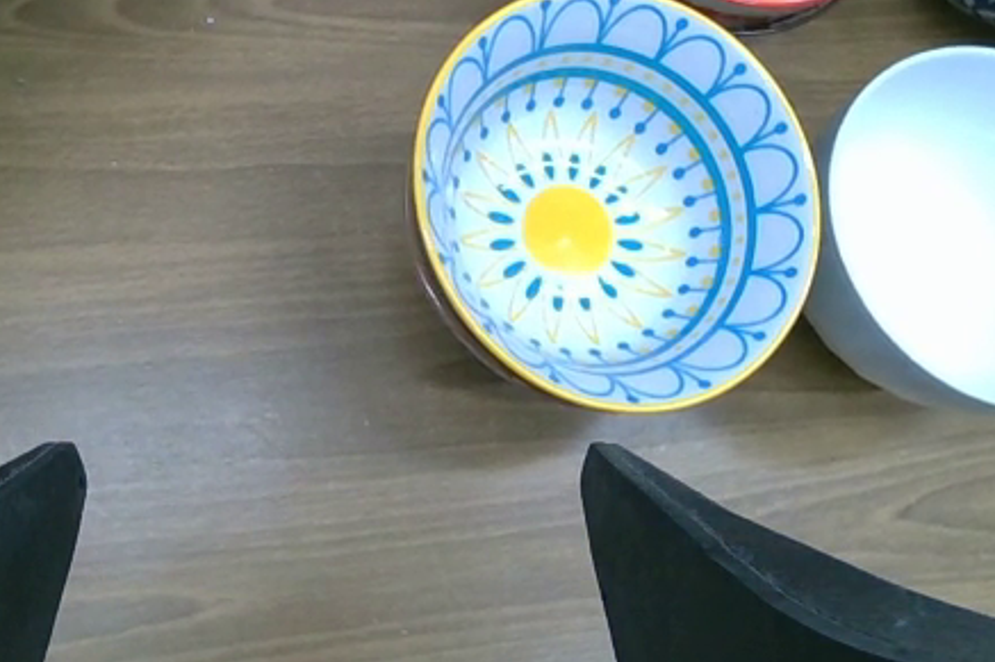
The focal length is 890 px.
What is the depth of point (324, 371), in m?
0.303
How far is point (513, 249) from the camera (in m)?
0.285
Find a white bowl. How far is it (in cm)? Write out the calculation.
Position in the image: (950, 287)
Endpoints: (949, 48), (949, 403)
Apparent span = 403 - 48 = 355 px
True span ~ 11.4 cm
Distance from the camera = focal length * true span / apparent span = 890 * 11.4 / 355 = 28.6 cm
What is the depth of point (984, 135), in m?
0.298
